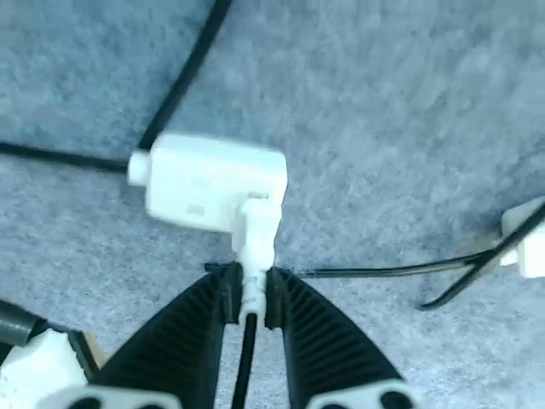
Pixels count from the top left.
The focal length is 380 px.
**Question:** i wonder if the corded socket seen at (197, 178) is wider than 1.8 inches
Answer in JSON.
**Answer:** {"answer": false}

**Question:** Along its longest axis, how long is the corded socket seen at (197, 178), in inches? No need to be exact. Answer in JSON.
**Answer:** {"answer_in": 2}

**Question:** What's the straight distance from the corded socket seen at (197, 178) over to the white plug seen at (529, 253), in inches? No need to be exact. Answer in JSON.
**Answer:** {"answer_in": 5}

